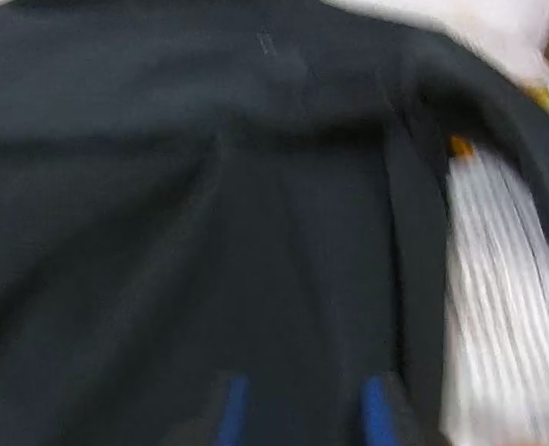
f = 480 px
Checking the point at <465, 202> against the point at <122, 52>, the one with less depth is the point at <465, 202>.
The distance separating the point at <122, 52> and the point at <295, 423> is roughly 14 in.
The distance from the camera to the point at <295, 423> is 7 in.
